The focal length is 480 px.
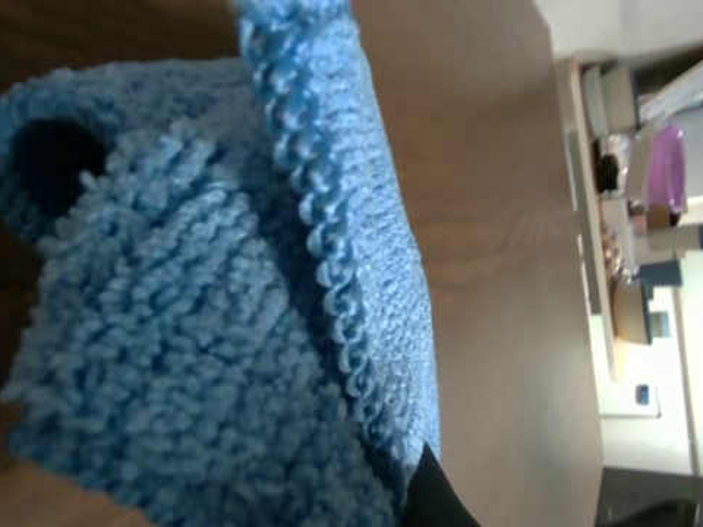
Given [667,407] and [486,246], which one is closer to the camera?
[486,246]

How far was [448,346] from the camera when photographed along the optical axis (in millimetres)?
295

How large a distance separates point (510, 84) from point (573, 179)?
2.468ft

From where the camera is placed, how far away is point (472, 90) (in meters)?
0.388

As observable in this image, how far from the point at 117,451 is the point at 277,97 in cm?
4.5

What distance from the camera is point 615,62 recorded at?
1.194 m

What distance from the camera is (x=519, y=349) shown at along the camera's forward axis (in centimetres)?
43.9

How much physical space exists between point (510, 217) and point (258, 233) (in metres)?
0.428

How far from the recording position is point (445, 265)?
0.302 metres

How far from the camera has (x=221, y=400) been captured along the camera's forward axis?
6.0 centimetres

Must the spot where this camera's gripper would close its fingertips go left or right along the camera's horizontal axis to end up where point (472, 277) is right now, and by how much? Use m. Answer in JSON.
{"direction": "right", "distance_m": 0.086}

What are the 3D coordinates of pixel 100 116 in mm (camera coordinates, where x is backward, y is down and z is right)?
(-69, -21, -36)

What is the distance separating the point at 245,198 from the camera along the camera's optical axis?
0.208 feet

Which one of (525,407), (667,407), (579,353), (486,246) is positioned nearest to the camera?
(486,246)

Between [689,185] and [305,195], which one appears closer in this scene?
[305,195]

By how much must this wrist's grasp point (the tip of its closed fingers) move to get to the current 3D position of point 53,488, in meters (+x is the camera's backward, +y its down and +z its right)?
(-0.006, 0.014, -0.065)

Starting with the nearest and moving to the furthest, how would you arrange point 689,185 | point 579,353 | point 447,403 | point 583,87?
point 447,403
point 579,353
point 583,87
point 689,185

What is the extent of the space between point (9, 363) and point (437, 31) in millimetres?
321

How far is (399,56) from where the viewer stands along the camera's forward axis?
26.9 cm

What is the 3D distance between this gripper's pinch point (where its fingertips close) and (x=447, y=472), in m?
0.208

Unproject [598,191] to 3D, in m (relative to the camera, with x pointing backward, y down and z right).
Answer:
(-1.221, -0.190, 0.644)

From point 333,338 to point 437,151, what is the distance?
0.261 metres

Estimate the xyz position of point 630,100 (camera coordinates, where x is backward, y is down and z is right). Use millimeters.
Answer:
(-1157, -406, 694)

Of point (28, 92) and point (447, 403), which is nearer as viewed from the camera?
point (28, 92)

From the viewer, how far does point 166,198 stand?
0.196ft

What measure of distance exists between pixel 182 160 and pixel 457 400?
273 millimetres

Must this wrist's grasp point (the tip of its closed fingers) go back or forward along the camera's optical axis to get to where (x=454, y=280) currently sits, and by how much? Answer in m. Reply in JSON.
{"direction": "forward", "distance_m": 0.218}
